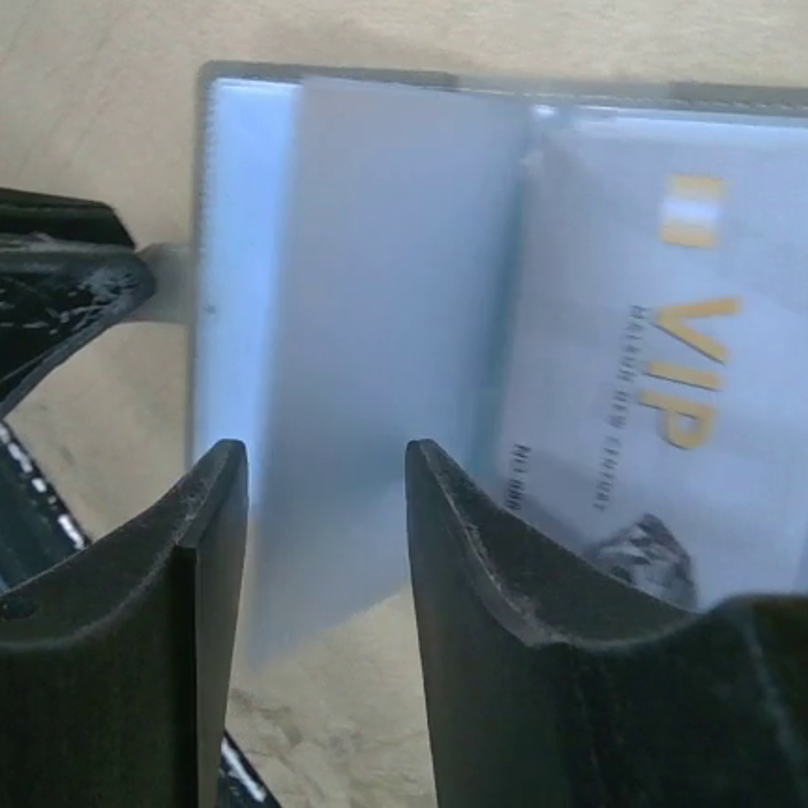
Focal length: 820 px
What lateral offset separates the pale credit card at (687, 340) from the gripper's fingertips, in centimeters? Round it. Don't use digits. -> right: six centimetres
